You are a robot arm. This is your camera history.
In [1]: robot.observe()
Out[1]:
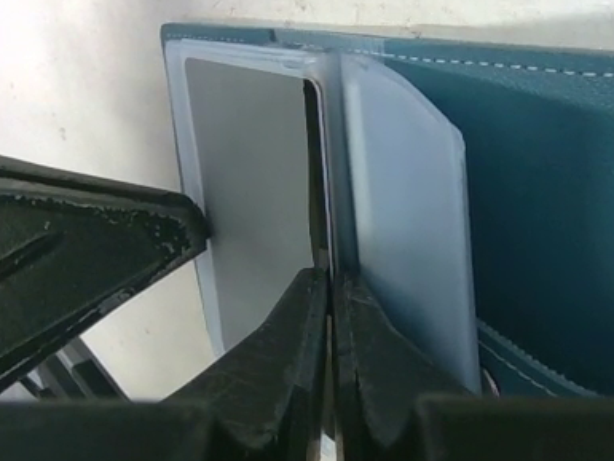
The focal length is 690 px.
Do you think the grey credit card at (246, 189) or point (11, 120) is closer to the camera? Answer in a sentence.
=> Looking at the grey credit card at (246, 189) and point (11, 120), what sits nearer the lens is the grey credit card at (246, 189).
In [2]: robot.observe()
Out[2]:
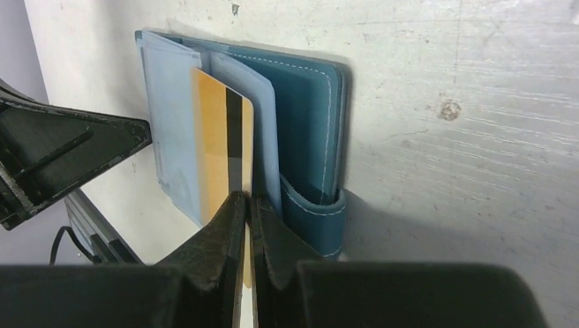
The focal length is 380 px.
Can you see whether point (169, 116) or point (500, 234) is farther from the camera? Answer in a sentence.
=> Looking at point (169, 116) and point (500, 234), the one further back is point (169, 116).
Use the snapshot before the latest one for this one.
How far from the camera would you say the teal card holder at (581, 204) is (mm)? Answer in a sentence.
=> From the lens, the teal card holder at (581, 204) is about 100 millimetres away.
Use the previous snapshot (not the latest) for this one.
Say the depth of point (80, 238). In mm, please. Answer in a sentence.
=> From where the picture was taken, point (80, 238) is about 178 millimetres away.
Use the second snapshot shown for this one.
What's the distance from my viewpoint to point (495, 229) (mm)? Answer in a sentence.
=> The camera's distance to point (495, 229) comes out to 97 millimetres.
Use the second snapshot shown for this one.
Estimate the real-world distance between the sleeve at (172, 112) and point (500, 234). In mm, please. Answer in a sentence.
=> The actual distance between the sleeve at (172, 112) and point (500, 234) is close to 153 millimetres.
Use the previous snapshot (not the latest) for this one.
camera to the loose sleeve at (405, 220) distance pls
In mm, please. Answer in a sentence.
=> The depth of the loose sleeve at (405, 220) is 125 millimetres.
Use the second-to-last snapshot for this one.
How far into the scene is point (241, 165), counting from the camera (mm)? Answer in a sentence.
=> The range from the camera to point (241, 165) is 166 millimetres.
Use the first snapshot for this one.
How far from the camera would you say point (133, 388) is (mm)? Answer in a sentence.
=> Looking through the camera, point (133, 388) is about 361 millimetres away.
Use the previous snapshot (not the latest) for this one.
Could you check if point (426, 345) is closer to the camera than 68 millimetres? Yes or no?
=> no
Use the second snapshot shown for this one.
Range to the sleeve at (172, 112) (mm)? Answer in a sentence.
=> From the look of it, the sleeve at (172, 112) is 193 millimetres from the camera.
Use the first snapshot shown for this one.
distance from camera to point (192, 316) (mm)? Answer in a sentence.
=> Point (192, 316) appears at a camera distance of 260 millimetres.
